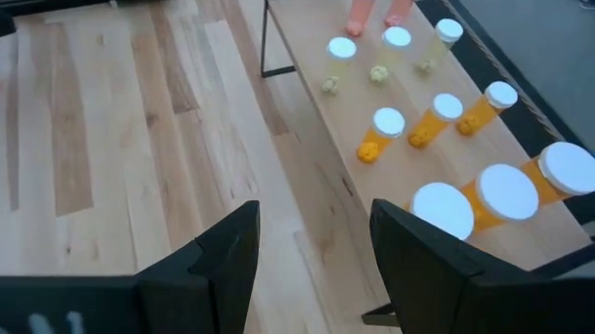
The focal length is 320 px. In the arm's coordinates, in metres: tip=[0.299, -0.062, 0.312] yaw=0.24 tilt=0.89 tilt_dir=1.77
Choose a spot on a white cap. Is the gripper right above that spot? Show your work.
White cap: at (566, 161)
Where the gripper would land: (281, 306)
Offset right in the image ≈ 0.224 m
Offset up in the image ≈ 0.088 m
Image right, in the arm's axes = (cos(yaw), sin(yaw)) = (cos(0.24), sin(0.24)) = (0.971, 0.238)
Image up, in the arm's axes = (-sin(yaw), cos(yaw)) = (-0.238, 0.971)
Move = offset right × image right + offset up × image up = 0.224 × (0.971, 0.238) + 0.088 × (-0.238, 0.971) = (0.197, 0.139) m
Goal = tip + move = (0.299, -0.062) + (0.197, 0.139) = (0.496, 0.077) m
Length of the move = √(0.197² + 0.139²) = 0.241 m
Lined up (within 0.02 m)? 0.241 ≥ 0.02, so no
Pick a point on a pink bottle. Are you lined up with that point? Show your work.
Pink bottle: at (361, 8)
Where the gripper would land: (281, 306)
Offset right in the image ≈ 0.081 m
Offset up in the image ≈ 0.287 m
Image right, in the arm's axes = (cos(yaw), sin(yaw)) = (cos(0.24), sin(0.24)) = (0.971, 0.238)
Image up, in the arm's axes = (-sin(yaw), cos(yaw)) = (-0.238, 0.971)
Move = offset right × image right + offset up × image up = 0.081 × (0.971, 0.238) + 0.287 × (-0.238, 0.971) = (0.010, 0.298) m
Goal = tip + move = (0.299, -0.062) + (0.010, 0.298) = (0.309, 0.236) m
Length of the move = √(0.010² + 0.298²) = 0.298 m
Lined up (within 0.02 m)? 0.298 ≥ 0.02, so no
